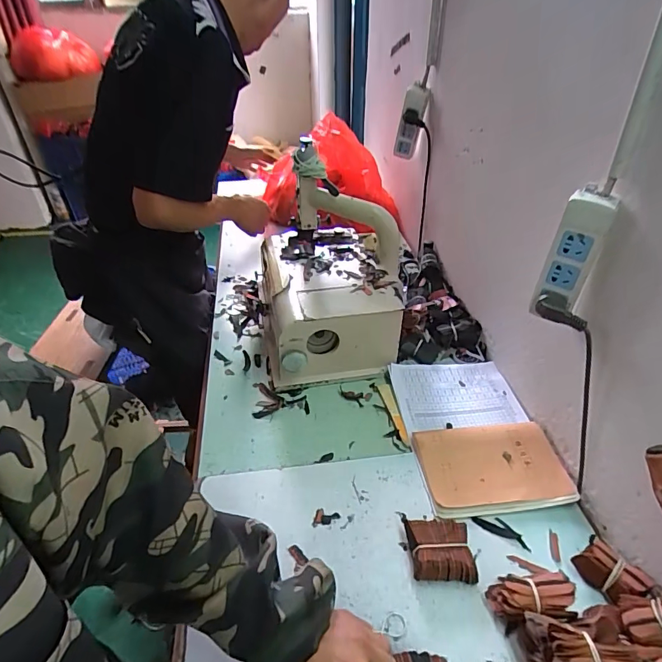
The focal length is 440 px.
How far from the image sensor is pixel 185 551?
14.75 inches

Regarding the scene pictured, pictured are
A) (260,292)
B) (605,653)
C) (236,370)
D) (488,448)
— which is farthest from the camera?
(260,292)

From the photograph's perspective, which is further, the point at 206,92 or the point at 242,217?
the point at 242,217

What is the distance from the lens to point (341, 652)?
40.8cm

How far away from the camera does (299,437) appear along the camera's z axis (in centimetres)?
72.2

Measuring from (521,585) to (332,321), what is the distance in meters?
0.447

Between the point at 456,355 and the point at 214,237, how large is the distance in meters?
1.843

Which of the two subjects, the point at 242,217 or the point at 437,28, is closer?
the point at 242,217

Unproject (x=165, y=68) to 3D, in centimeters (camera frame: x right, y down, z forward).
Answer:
(-26.5, -41.9, 70.4)

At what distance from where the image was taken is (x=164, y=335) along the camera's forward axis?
870 millimetres

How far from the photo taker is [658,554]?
0.512 metres

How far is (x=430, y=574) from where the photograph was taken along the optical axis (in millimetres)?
529

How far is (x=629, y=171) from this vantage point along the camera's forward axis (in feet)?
1.561

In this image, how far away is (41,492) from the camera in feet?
0.839

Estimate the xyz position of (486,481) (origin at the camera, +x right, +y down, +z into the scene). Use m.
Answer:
(0.225, 0.218, 0.638)

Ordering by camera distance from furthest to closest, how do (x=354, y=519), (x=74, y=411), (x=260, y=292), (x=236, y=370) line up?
(x=260, y=292) → (x=236, y=370) → (x=354, y=519) → (x=74, y=411)

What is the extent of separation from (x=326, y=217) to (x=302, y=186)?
9.6 cm

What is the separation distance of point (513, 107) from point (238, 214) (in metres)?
0.544

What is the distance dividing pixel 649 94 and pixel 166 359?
84.7 centimetres

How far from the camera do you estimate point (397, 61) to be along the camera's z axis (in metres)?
1.200

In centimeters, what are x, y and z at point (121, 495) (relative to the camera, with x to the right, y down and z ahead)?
(-17.2, 13.5, 36.1)

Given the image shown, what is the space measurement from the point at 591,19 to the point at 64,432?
93.1 cm

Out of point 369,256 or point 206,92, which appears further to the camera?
point 369,256
